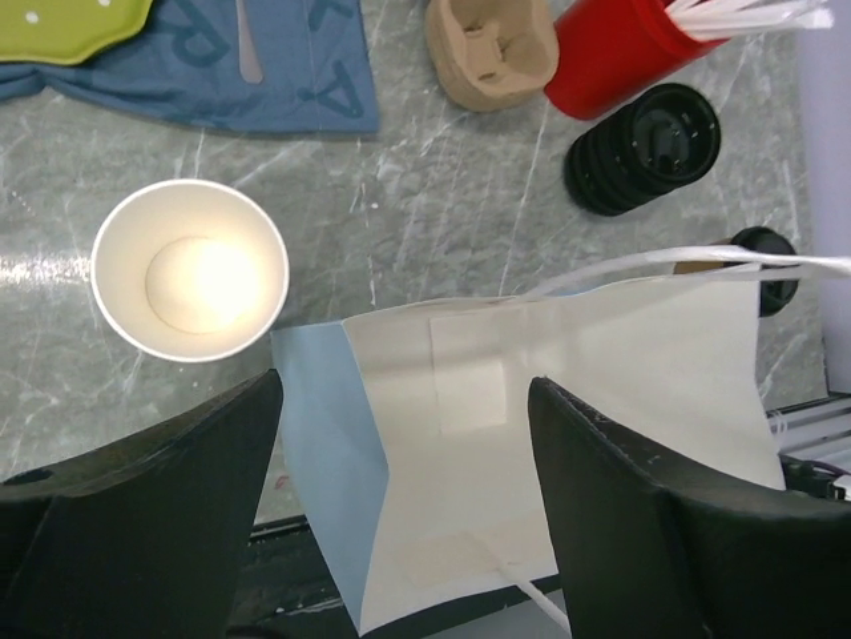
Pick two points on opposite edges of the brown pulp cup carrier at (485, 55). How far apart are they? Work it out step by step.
Actual size ≈ 11.1 cm
Edge pixels: (431, 55), (557, 55)
Size in the image = 557 − 431 = 126 px
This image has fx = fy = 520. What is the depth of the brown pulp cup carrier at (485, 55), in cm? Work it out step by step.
Depth = focal length × actual size ÷ size in the image = 520 × 11.1 ÷ 126 = 45.8 cm
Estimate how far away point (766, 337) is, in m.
0.635
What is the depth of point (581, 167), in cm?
49.2
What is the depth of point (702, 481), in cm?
7.6
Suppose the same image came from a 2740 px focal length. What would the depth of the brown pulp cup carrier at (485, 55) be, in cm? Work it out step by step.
Depth = focal length × actual size ÷ size in the image = 2740 × 11.1 ÷ 126 = 241.4 cm
